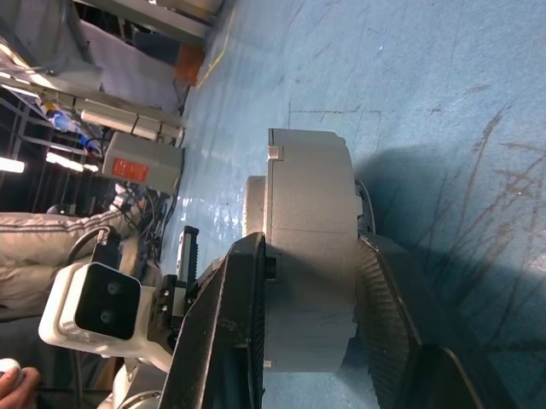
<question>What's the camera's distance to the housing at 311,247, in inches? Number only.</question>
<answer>3.6</answer>
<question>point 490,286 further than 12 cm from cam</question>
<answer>No</answer>
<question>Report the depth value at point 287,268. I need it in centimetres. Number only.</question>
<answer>9.1</answer>
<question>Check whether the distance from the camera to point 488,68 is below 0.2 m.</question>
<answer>Yes</answer>
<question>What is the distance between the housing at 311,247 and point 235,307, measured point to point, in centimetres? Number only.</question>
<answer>3.1</answer>
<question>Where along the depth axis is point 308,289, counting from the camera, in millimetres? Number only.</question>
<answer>92</answer>
